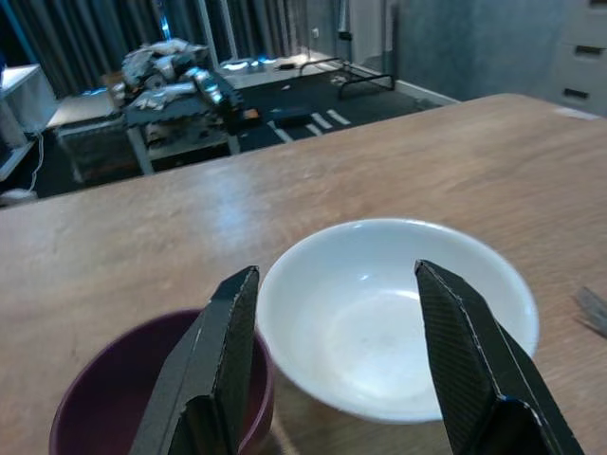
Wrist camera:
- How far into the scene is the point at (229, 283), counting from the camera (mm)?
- 95 mm
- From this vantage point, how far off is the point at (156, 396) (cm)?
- 6.9 cm
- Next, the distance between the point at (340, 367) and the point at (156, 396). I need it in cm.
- 16.7 cm
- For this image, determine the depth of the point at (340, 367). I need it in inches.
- 8.7 in
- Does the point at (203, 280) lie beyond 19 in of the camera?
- no
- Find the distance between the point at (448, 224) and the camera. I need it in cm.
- 34.8 cm
